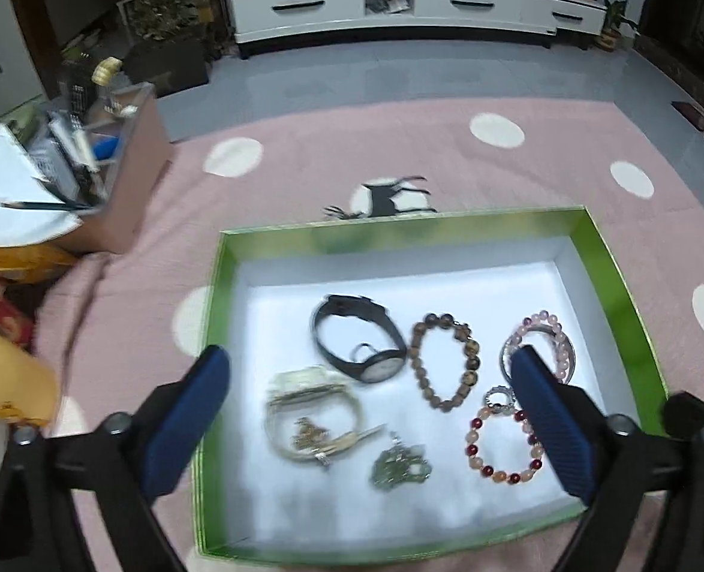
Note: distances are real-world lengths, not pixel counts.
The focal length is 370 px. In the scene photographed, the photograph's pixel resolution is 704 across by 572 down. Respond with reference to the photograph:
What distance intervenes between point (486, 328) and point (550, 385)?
193mm

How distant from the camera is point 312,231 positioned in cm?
24.3

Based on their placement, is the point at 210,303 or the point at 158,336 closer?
the point at 210,303

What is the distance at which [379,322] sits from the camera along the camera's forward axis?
0.888 ft

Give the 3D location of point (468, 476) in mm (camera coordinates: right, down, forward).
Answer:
(76, 130, 216)

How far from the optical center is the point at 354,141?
0.40 meters

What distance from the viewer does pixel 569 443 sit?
70 millimetres

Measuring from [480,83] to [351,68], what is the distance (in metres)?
0.55

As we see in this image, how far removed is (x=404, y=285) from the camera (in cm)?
29.4

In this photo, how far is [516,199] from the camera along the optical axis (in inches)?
13.50

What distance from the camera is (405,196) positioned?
0.35m

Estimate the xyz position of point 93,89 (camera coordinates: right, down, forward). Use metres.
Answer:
(-0.304, -0.214, 0.302)

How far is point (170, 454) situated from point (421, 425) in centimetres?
19.4

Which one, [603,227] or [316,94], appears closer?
[603,227]

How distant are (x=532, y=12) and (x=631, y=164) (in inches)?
65.20

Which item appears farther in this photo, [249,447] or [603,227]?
[603,227]

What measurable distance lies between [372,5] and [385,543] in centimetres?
186.4

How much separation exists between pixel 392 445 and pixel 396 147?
0.31 meters

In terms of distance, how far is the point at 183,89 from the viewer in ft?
4.44

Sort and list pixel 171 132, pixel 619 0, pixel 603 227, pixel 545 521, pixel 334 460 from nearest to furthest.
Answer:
pixel 545 521 < pixel 334 460 < pixel 603 227 < pixel 171 132 < pixel 619 0

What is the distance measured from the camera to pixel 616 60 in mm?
1554

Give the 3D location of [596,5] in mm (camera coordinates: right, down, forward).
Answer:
(1395, -1551, 1276)

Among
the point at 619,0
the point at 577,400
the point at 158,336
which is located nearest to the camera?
the point at 577,400
